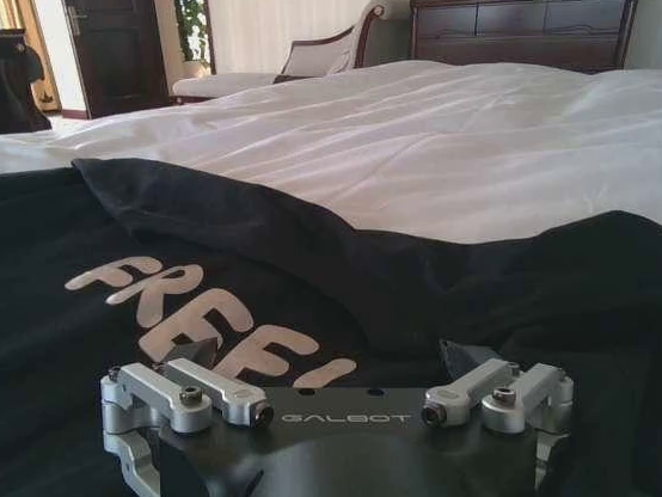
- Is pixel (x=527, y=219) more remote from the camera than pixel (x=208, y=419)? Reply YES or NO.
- YES
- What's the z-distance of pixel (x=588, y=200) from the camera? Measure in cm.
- 37.8 centimetres
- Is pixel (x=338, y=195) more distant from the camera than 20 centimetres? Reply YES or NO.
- YES
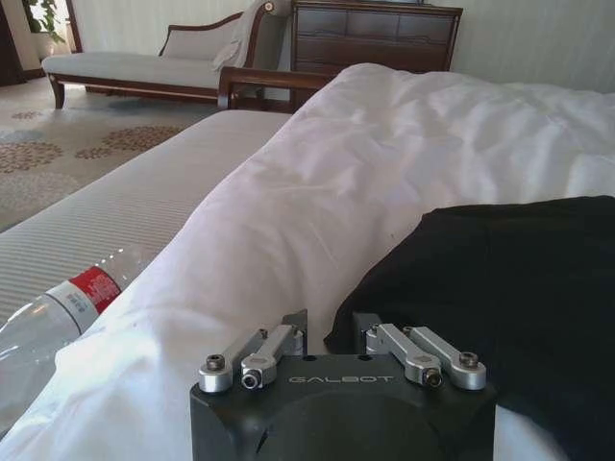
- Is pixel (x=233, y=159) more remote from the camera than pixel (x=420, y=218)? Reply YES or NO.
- YES
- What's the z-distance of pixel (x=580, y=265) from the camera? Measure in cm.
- 28.5 centimetres
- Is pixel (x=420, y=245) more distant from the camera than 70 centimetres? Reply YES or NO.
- NO
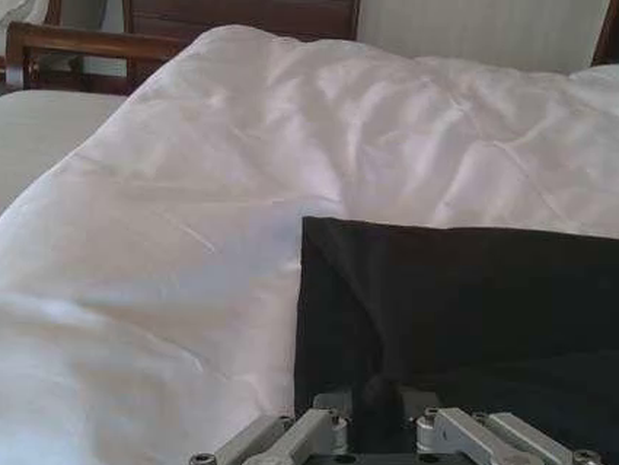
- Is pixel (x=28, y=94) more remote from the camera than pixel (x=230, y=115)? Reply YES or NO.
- YES
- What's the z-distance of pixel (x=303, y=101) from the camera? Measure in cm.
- 85.5 centimetres
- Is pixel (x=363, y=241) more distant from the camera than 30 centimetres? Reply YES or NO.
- YES
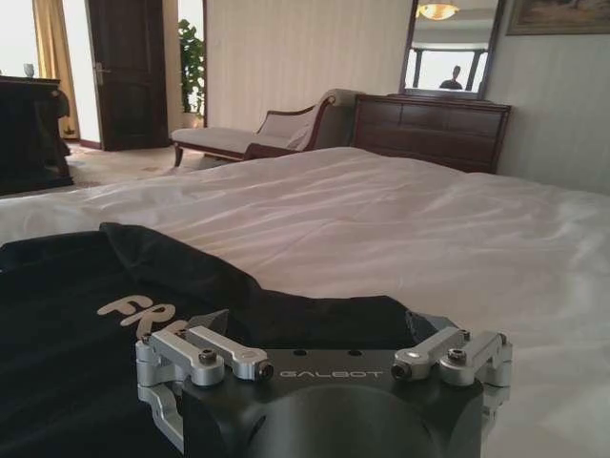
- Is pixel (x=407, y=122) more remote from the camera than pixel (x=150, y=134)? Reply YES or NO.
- NO
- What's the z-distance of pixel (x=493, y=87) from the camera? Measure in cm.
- 296.8 centimetres
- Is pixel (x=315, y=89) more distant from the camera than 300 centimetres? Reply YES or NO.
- YES
